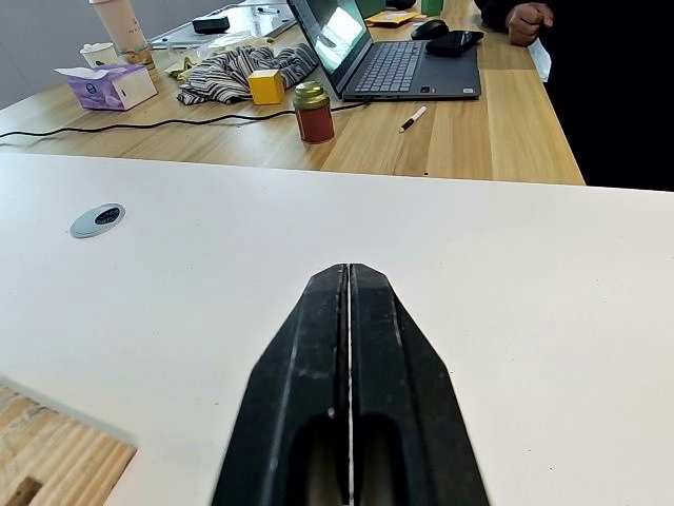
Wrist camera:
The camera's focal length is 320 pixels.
Operator: Does the width of the small tin located at (x=313, y=112) exceed 2 cm? Return a boolean.
Robot: True
Operator: The laptop located at (x=383, y=52) is how far from the camera?
Robot: 74.3 cm.
Operator: Calculate the distance from the small tin located at (x=313, y=112) to the laptop located at (x=383, y=52).
Robot: 40.7 cm.
